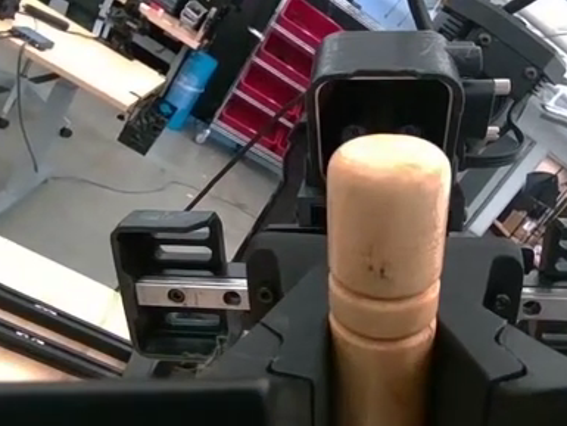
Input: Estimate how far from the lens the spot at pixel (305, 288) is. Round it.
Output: Roughly 0.1m.
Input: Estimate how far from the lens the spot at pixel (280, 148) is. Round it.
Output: Roughly 4.7m.
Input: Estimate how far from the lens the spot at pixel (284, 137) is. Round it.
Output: Roughly 4.7m.
